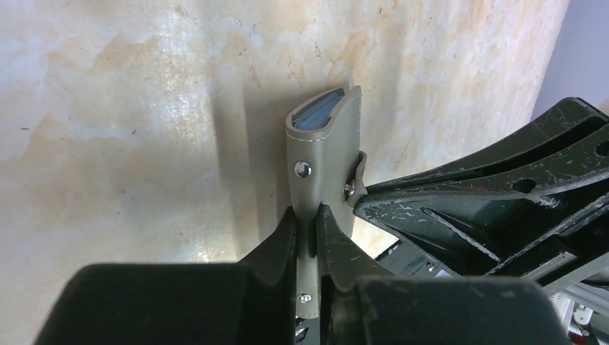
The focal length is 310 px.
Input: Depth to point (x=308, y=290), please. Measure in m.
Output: 0.149
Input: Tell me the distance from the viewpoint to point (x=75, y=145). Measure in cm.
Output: 9.5
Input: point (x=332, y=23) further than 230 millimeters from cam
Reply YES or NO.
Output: NO
